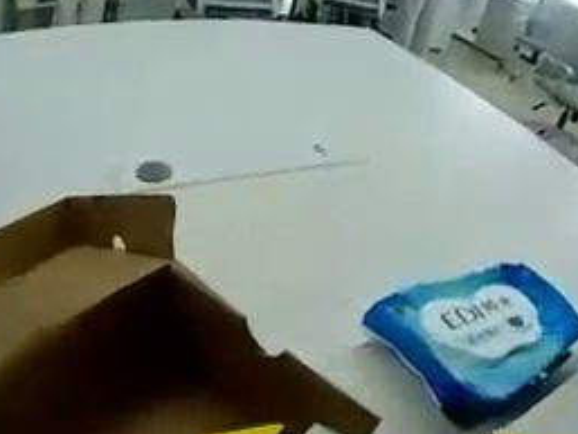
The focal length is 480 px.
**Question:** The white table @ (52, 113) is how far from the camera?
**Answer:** Maybe 575 millimeters.

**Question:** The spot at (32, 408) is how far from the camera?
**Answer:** Maybe 229 millimeters.

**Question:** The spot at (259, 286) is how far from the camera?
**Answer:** Maybe 402 millimeters.

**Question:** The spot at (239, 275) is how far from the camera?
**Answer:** Maybe 408 millimeters.

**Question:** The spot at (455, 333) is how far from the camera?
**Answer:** Maybe 329 millimeters.

